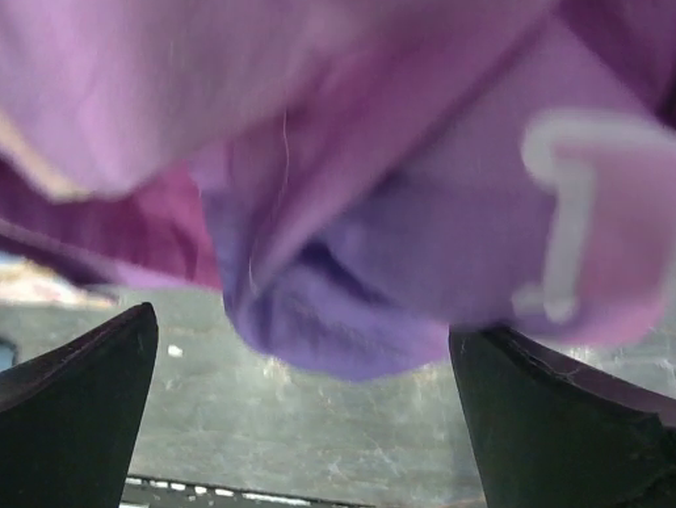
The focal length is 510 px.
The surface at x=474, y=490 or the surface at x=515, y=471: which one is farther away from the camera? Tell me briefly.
Looks like the surface at x=474, y=490.
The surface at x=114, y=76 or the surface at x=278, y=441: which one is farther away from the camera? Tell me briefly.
Looks like the surface at x=278, y=441.
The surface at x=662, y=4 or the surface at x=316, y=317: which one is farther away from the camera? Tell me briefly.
Looks like the surface at x=316, y=317.
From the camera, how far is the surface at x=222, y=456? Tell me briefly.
Roughly 319 mm from the viewpoint.
